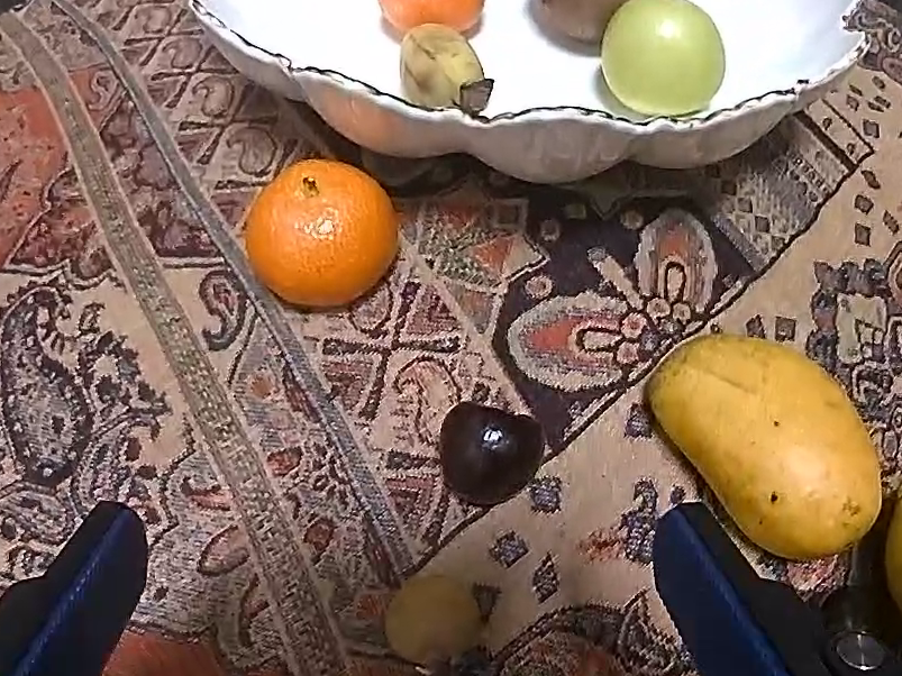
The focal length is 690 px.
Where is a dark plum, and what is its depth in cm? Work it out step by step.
Position in the image: (490, 448)
Edge pixels: (439, 444), (537, 469)
Span in pixels = √((537 − 439)² + (469 − 444)²) = 101 px
Actual span ≈ 2.7 cm
Depth = focal length × actual span ÷ span in pixels = 690 × 2.7 ÷ 101 = 18.4 cm
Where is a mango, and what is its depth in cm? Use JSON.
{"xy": [765, 446], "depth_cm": 15.7}
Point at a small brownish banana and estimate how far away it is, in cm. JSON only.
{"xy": [439, 66], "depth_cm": 19.4}
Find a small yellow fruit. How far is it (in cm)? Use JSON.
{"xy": [434, 617], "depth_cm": 15.5}
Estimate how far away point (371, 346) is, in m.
0.214
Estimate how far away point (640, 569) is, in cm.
17.3
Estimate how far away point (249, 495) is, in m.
0.189
